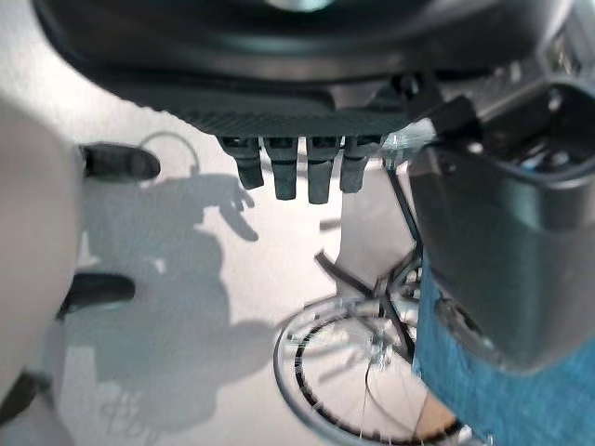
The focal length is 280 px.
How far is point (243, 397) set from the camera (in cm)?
70.1

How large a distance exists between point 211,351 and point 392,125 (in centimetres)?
69.6

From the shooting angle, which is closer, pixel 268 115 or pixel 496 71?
pixel 496 71

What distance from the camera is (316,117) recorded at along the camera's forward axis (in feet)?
0.238

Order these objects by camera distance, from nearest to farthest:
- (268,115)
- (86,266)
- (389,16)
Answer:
(389,16)
(268,115)
(86,266)

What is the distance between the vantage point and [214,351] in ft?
2.141

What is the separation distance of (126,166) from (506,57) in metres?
0.591

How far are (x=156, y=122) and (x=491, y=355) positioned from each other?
2.029 ft

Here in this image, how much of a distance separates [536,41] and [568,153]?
0.83 inches

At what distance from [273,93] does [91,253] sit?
623 mm

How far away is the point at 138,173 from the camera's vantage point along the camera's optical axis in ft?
1.690

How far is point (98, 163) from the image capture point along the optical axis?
488mm

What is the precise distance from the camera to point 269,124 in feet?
0.261

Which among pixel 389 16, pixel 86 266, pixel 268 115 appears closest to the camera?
pixel 389 16

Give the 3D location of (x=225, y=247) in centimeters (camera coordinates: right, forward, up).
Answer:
(-19.1, 62.7, -3.2)

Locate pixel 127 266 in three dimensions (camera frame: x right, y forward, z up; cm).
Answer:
(-36.2, 55.6, -6.5)

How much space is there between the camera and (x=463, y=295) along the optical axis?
81mm

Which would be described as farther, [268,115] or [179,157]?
[179,157]

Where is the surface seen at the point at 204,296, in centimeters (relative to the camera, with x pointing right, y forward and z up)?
(-23.7, 62.4, -14.1)

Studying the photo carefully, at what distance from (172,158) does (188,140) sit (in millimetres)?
47

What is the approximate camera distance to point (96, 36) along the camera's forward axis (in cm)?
4.7

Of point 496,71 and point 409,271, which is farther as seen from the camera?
point 409,271

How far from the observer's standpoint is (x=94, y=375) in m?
0.557
